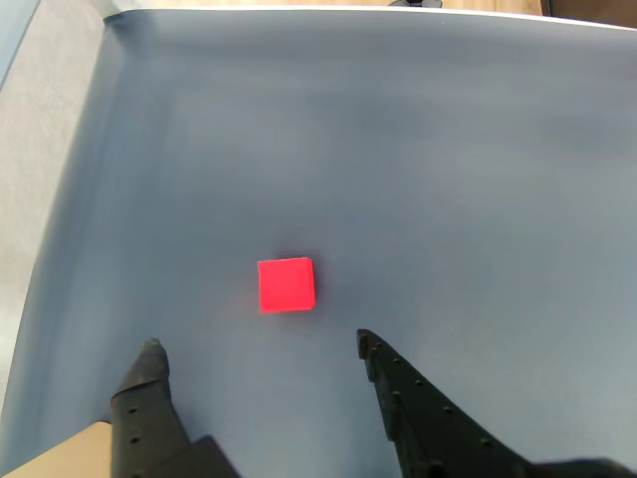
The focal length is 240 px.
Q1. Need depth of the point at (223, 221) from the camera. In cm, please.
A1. I'd say 17.4 centimeters.

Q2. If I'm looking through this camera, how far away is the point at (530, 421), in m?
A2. 0.149 meters, roughly.

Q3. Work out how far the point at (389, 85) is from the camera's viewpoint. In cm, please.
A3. That's 18.0 centimeters.

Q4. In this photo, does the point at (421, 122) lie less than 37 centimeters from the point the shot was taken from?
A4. yes

